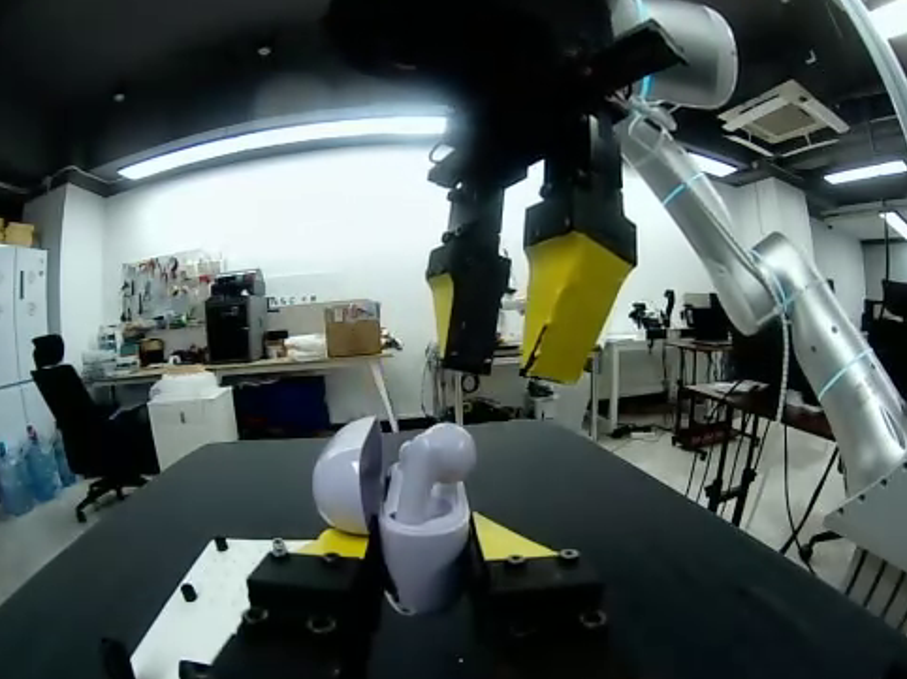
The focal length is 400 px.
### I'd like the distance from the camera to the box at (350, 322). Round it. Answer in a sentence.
Relative to the camera, the box at (350, 322) sits at a depth of 8ft.

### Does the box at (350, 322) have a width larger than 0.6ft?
yes

